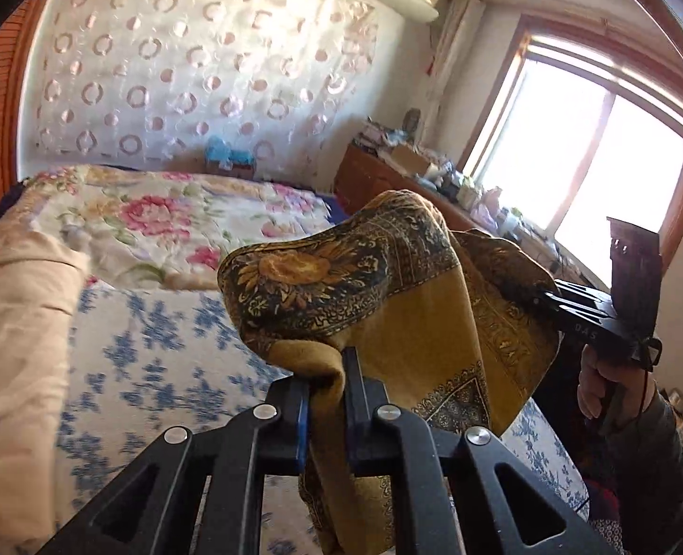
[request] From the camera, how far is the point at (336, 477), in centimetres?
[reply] 8.4
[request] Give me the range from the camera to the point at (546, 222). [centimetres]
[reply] 139.3
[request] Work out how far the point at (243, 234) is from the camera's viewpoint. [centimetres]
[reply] 87.6
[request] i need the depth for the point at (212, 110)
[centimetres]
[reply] 143.2
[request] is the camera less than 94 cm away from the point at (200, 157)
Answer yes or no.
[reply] No.
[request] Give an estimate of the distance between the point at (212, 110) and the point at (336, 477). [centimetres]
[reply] 189.8
